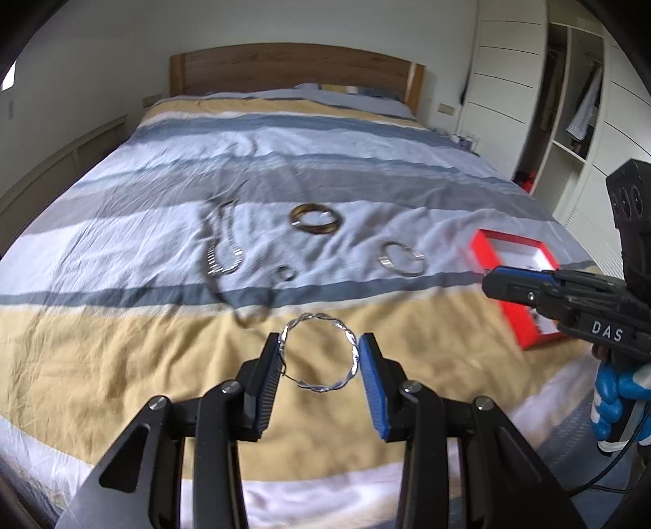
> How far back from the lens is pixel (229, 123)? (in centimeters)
88.2 centimeters
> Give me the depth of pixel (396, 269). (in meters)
0.309 meters
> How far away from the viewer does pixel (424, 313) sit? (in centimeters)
26.0 centimeters
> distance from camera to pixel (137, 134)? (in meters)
0.794 meters
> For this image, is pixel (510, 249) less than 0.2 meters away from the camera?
no
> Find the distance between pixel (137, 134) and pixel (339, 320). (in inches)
49.5 inches
